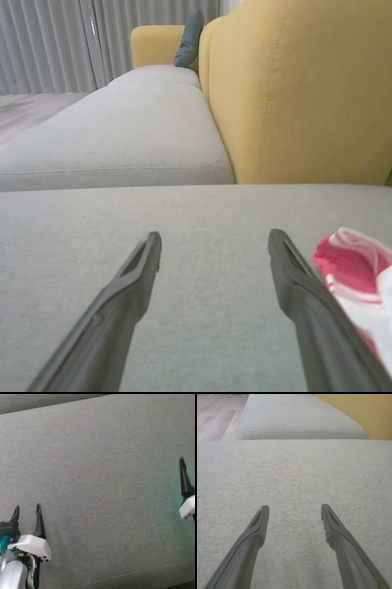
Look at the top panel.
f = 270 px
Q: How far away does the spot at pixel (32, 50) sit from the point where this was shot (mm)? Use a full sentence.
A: From the lens, the spot at pixel (32, 50) is about 3324 millimeters away.
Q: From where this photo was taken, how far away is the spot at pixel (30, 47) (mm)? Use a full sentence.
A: The camera is separated from the spot at pixel (30, 47) by 3306 millimeters.
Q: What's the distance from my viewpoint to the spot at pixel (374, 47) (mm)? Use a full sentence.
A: The spot at pixel (374, 47) sits 421 millimeters from the camera.
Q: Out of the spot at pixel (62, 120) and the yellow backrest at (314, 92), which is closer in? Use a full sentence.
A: Comparing the spot at pixel (62, 120) and the yellow backrest at (314, 92), the smaller distance from the camera belongs to the yellow backrest at (314, 92).
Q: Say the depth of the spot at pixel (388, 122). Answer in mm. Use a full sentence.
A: The camera is separated from the spot at pixel (388, 122) by 477 millimeters.
